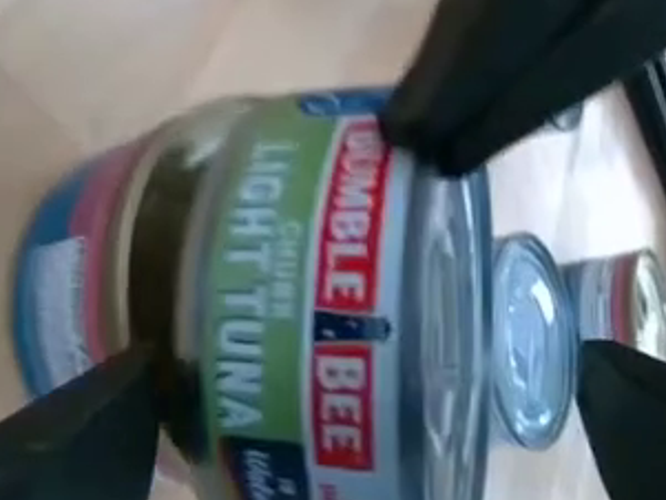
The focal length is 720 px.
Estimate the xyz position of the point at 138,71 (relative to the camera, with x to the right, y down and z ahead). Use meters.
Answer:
(-0.051, -0.046, 0.185)

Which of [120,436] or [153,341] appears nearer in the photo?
[120,436]

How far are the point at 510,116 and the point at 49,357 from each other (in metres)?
0.098

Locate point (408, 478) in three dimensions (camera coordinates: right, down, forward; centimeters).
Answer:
(1.0, 3.2, 9.9)

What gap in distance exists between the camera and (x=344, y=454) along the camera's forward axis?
0.328 ft

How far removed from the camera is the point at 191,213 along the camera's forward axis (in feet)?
0.372

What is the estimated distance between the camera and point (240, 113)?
0.411 feet

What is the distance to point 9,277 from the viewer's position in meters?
0.148

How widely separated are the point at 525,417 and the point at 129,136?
184 millimetres

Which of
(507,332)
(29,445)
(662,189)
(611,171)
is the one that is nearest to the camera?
(29,445)

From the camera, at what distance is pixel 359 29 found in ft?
0.915

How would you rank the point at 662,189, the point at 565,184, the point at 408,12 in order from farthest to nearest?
the point at 662,189 > the point at 565,184 > the point at 408,12

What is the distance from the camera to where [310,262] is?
0.101 metres

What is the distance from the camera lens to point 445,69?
0.332 feet

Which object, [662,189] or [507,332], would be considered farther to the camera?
[662,189]

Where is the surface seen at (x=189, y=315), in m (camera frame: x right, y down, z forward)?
(-0.022, 0.010, 0.108)

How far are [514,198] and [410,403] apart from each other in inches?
11.84

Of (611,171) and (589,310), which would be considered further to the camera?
(611,171)

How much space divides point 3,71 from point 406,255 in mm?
106

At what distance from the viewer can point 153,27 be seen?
191 mm

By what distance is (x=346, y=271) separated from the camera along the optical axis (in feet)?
0.327

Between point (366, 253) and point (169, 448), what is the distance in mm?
49
